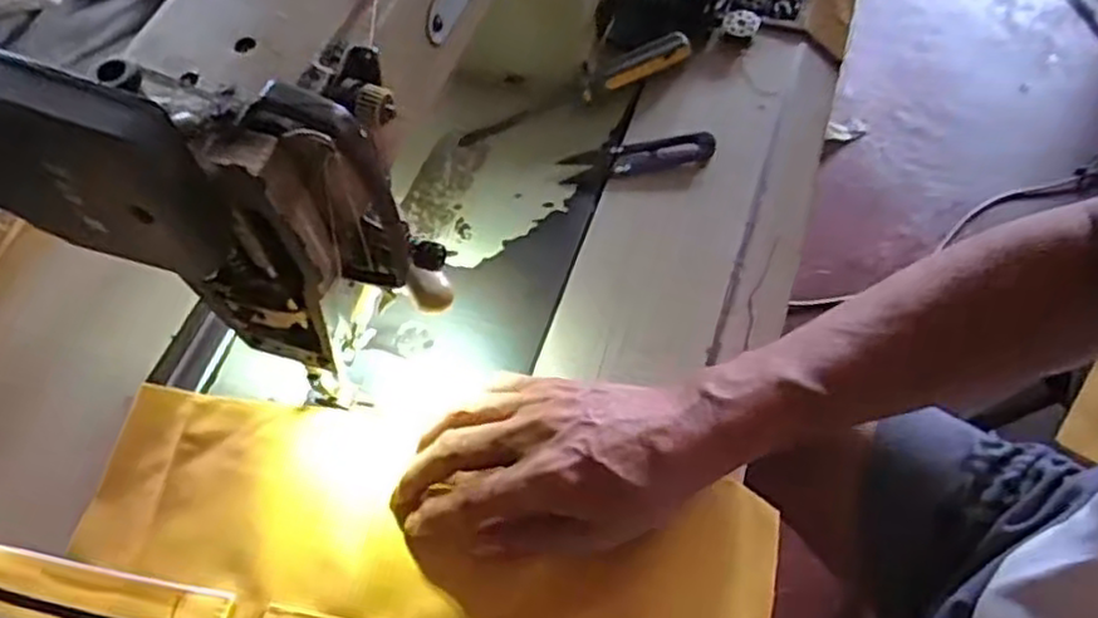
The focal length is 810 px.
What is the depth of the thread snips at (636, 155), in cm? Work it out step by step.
Opposite edges: (560, 165), (715, 141)
Real size ≈ 10.1 cm
Size in pixels = √((715 − 560)² + (165 − 141)²) = 157 px
Depth = focal length × real size ÷ size in pixels = 810 × 10.1 ÷ 157 = 52.1 cm
